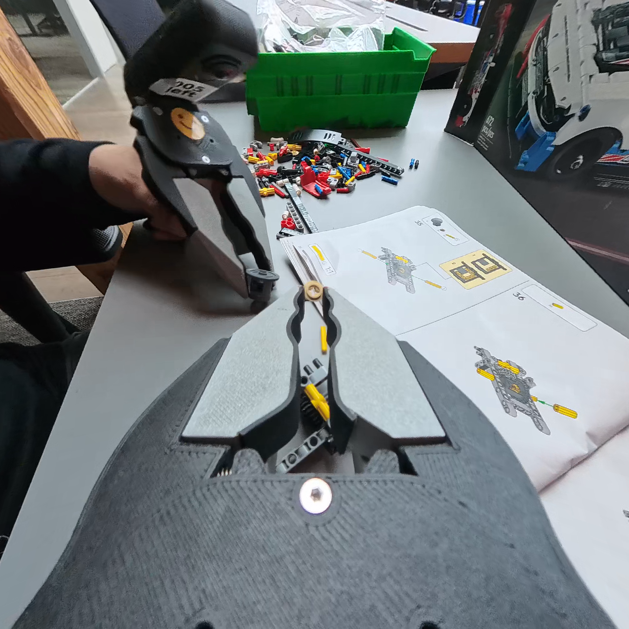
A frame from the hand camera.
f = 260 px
hey which is further back, pixel (377, 25) or pixel (26, 0)
pixel (26, 0)

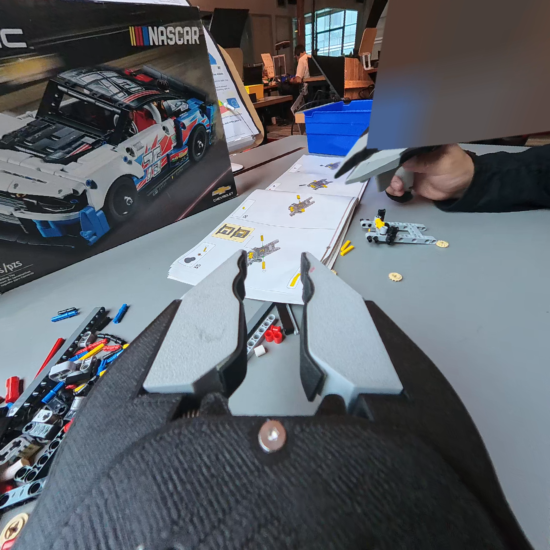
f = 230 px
hey which is further back, pixel (478, 356) or pixel (135, 134)
pixel (135, 134)

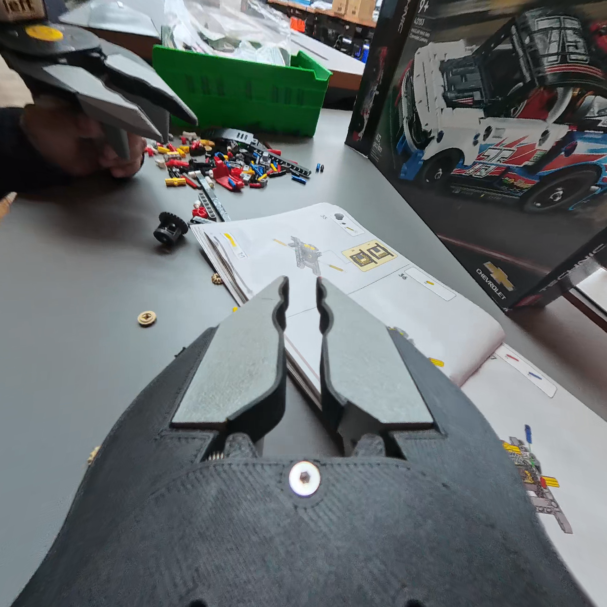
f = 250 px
hey which is further back, pixel (21, 137) or pixel (300, 439)
pixel (21, 137)

